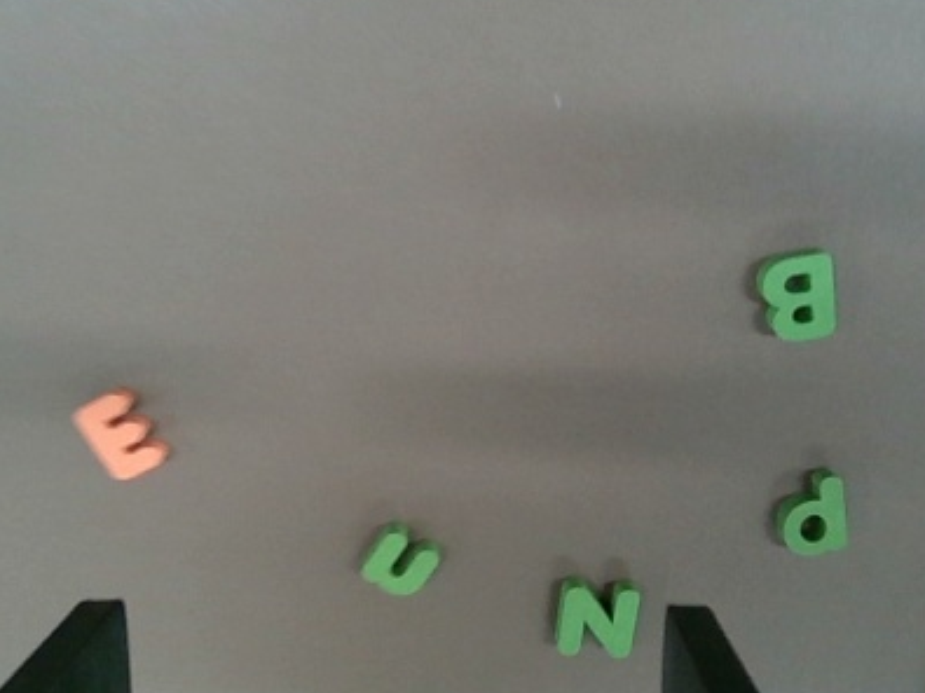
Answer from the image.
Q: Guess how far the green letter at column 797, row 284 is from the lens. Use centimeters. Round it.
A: 33cm
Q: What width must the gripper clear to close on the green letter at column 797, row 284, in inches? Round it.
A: 1in
